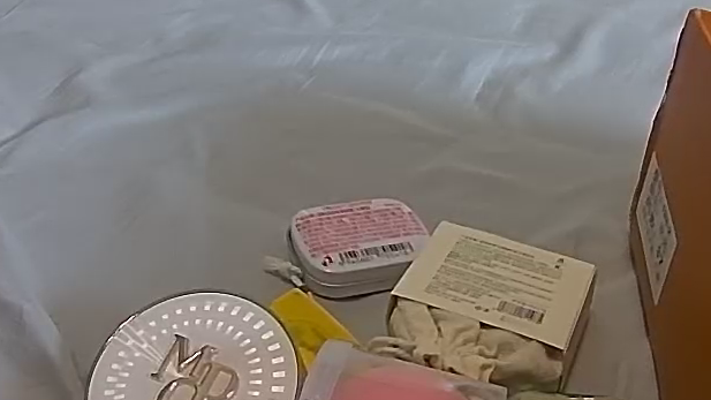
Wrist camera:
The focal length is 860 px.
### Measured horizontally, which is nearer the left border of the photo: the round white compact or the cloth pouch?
the round white compact

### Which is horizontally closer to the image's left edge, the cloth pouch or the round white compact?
the round white compact

